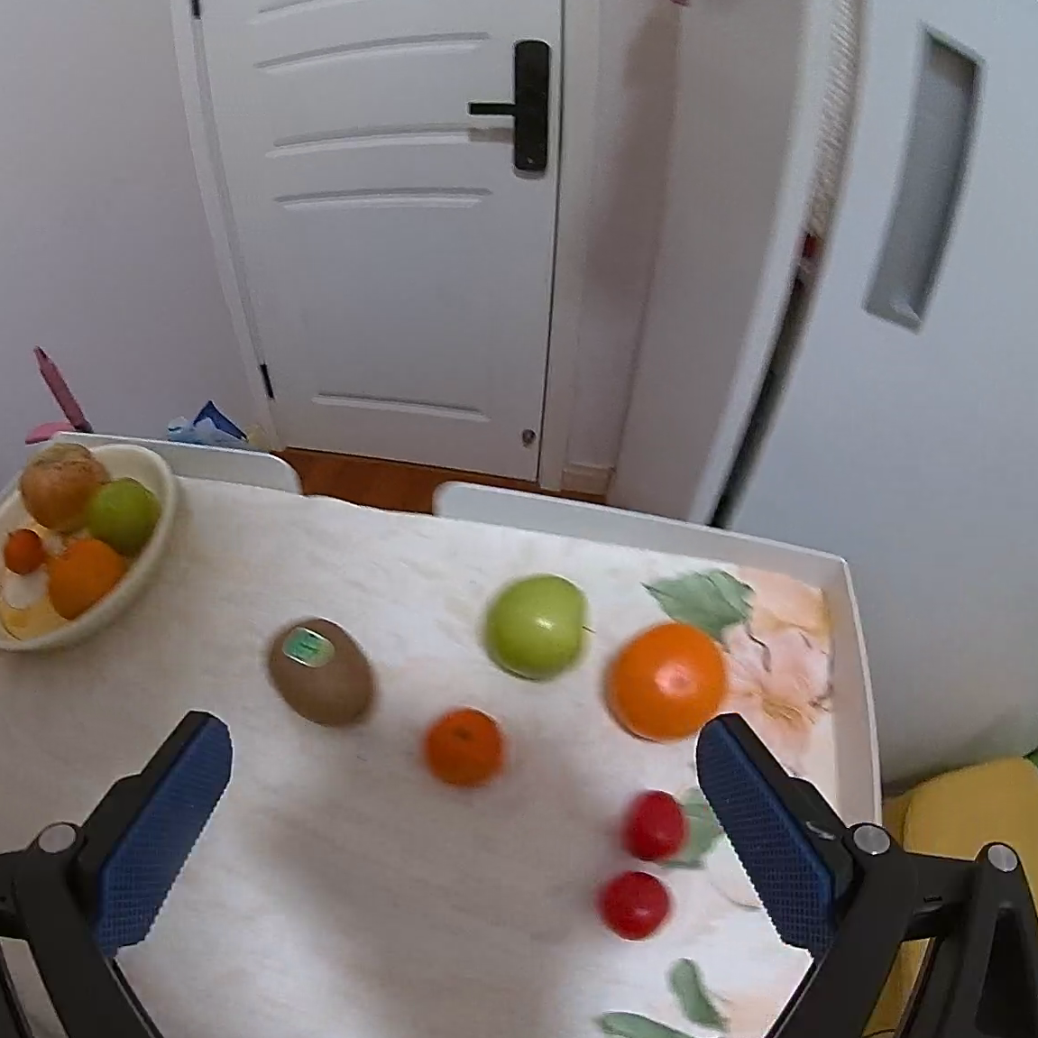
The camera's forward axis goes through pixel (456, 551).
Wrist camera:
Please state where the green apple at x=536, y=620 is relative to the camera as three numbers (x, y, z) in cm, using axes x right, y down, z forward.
(3.7, 2.9, 26.6)
